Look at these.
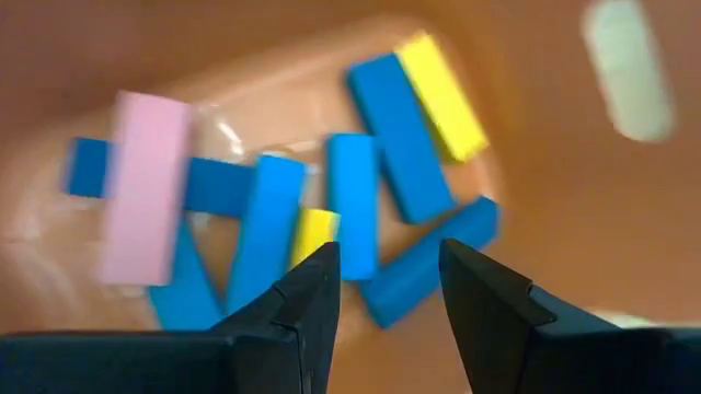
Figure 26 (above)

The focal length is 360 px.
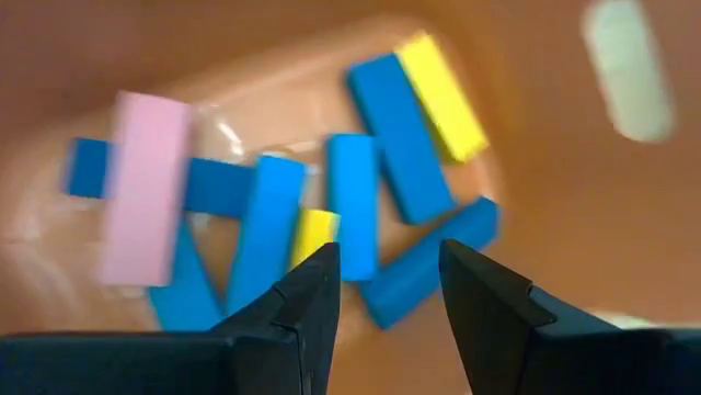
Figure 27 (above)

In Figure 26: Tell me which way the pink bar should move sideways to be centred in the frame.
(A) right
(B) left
A
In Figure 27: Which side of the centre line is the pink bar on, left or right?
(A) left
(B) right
A
